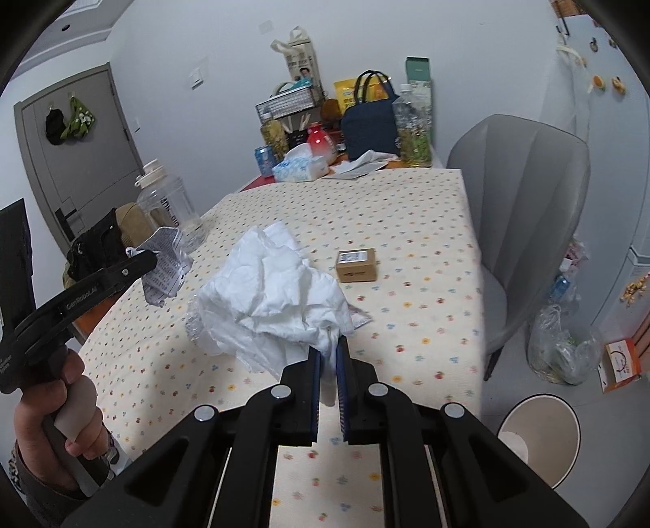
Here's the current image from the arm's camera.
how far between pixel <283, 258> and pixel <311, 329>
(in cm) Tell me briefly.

Somewhere around 3.9 cm.

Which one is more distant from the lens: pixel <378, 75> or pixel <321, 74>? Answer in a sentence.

Pixel <321, 74> is deeper.

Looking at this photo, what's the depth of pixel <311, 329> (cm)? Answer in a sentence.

I'd estimate 11.3 cm.

